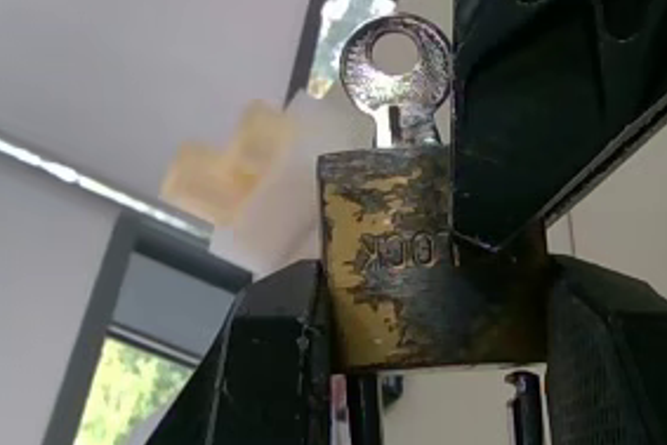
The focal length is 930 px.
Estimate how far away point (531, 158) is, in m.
0.092
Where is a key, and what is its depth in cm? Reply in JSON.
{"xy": [392, 76], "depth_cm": 10.1}
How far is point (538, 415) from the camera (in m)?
0.101
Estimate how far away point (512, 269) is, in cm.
9.5
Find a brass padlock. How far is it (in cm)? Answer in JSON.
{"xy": [406, 271], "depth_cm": 9.6}
